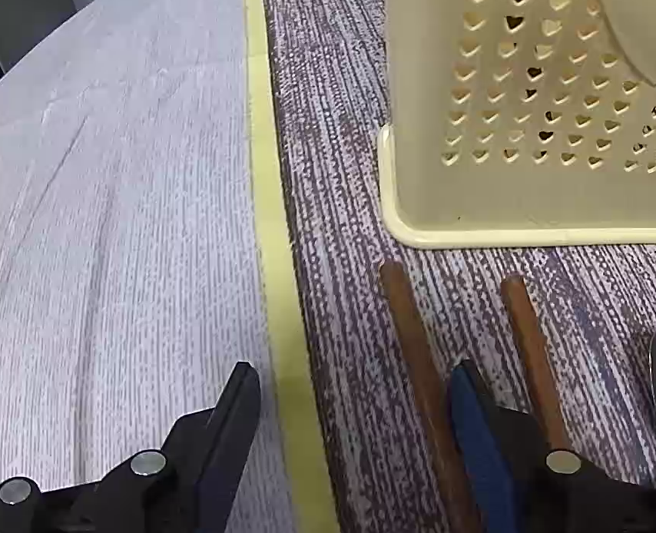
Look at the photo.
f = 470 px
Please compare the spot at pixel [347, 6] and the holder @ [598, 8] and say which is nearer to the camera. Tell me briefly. It looks like the holder @ [598, 8] is nearer.
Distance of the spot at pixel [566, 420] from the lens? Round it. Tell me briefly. About 0.12m from the camera.
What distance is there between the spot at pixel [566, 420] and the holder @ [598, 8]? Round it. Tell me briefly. That's roughly 0.11m.
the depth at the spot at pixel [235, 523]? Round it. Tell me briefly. Approximately 0.11m.
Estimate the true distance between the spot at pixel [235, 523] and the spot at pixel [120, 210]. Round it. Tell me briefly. I'd say 0.12m.
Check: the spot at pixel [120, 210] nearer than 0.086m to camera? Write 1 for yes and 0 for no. 0
